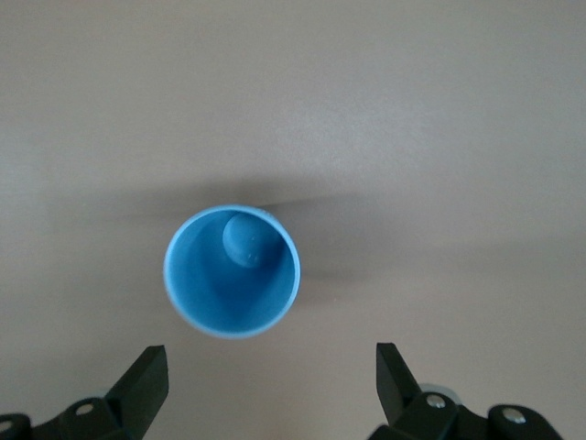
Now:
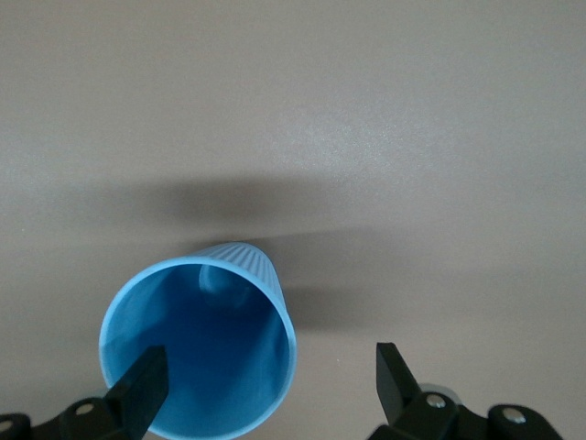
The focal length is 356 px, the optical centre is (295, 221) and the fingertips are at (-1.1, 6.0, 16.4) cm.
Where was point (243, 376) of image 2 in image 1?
[263, 301]
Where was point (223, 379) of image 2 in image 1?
[249, 304]
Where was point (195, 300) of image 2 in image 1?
[221, 256]
